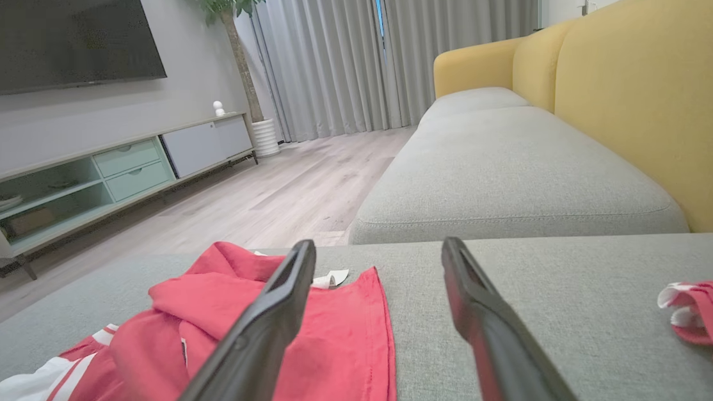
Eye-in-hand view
How far away does the surface at [323, 40] sit from the point where this was shot (cm)? Tell me briefly. Answer: Roughly 359 cm from the viewpoint.
What's the as-the-crow-flies distance from the surface at [323, 40] to the surface at [313, 25] (cm)? Tell me briefly. Answer: ~18 cm
Determine whether the yellow backrest at pixel [674, 82] is located at a distance greater than 40 cm from the camera. True or false? Answer: True.
Which of the surface at [171, 70] and the surface at [49, 88] is at the front, depth-wise? Tell me briefly. Answer: The surface at [49, 88] is closer to the camera.
How far does the camera sit from the surface at [199, 106] (cm)? Tell me briefly. Answer: Estimated at 297 cm.
How far into the scene is the surface at [197, 85], counting from the camera (cm)? Tell me briefly. Answer: It's 297 cm away.
